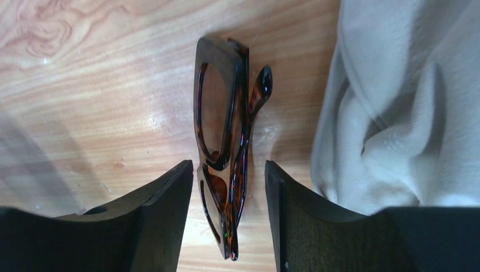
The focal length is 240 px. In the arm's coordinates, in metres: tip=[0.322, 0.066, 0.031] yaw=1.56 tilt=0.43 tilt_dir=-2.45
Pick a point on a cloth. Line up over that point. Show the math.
Cloth: at (395, 149)
Where the gripper would land: (228, 166)
Error right in the image: about 0.078 m
Error up in the image: about 0.040 m
Image right, in the arm's axes = (cos(yaw), sin(yaw)) = (cos(1.56), sin(1.56)) = (0.011, 1.000)
Image up, in the arm's axes = (-sin(yaw), cos(yaw)) = (-1.000, 0.011)
Move = error right * image right + error up * image up = 0.078 * (0.011, 1.000) + 0.040 * (-1.000, 0.011) = (-0.039, 0.078) m
Target = tip + move = (0.322, 0.066) + (-0.039, 0.078) = (0.283, 0.144) m
Distance to move = sqrt((-0.039)^2 + 0.078^2) = 0.087 m
Lined up before moving (within 0.02 m)? 0.087 >= 0.02, so no
